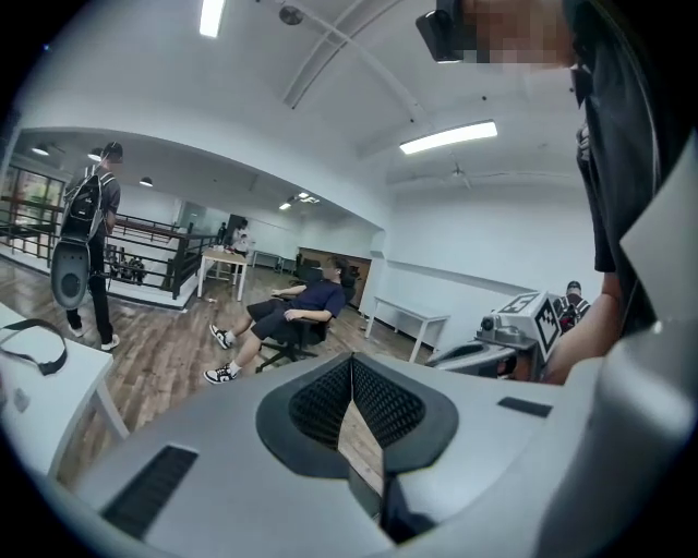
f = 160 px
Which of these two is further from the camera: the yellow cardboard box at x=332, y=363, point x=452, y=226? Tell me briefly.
I'd need a view that shows the yellow cardboard box, and this one doesn't.

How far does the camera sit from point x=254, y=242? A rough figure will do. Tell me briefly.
Close to 537 cm.

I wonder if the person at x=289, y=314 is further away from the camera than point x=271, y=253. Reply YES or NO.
NO

